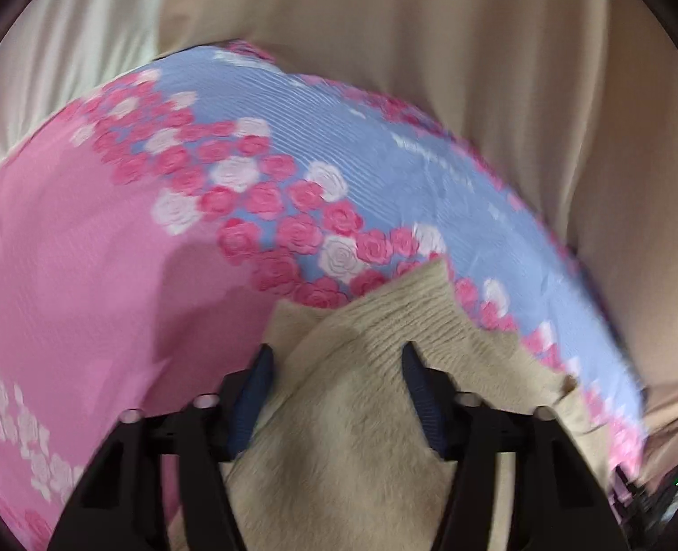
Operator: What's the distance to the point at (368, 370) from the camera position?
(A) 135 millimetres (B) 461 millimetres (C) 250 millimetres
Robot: A
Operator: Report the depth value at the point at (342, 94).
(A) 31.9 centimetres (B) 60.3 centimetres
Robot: A
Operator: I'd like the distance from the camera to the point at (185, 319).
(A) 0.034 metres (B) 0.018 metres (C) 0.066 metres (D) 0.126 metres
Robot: D
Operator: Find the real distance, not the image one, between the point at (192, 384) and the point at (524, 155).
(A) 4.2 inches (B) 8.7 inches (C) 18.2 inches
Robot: C
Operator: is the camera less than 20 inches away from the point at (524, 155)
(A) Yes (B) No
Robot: A
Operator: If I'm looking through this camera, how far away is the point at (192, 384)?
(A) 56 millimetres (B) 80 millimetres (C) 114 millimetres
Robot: C
